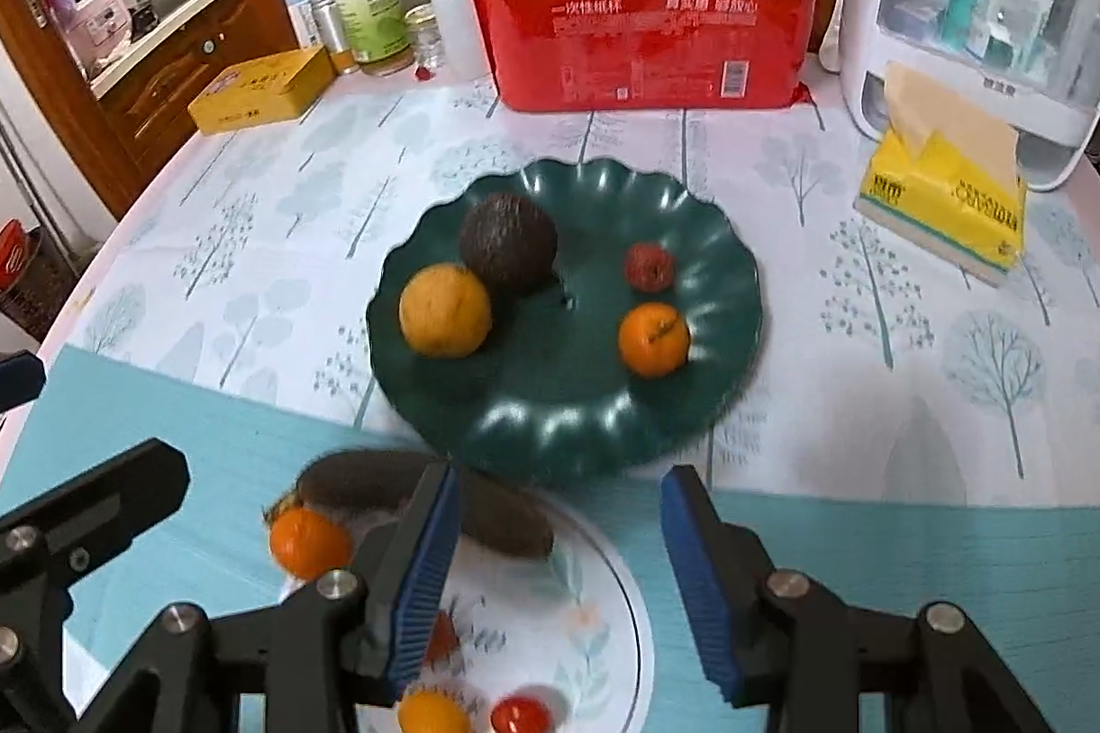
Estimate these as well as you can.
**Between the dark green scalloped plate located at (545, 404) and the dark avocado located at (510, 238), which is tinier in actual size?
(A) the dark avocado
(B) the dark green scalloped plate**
A

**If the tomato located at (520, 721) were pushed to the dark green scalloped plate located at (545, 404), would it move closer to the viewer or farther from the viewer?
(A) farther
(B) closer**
A

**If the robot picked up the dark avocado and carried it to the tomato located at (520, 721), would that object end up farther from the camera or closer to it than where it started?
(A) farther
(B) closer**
B

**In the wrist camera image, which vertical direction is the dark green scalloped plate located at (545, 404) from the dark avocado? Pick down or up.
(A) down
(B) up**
A

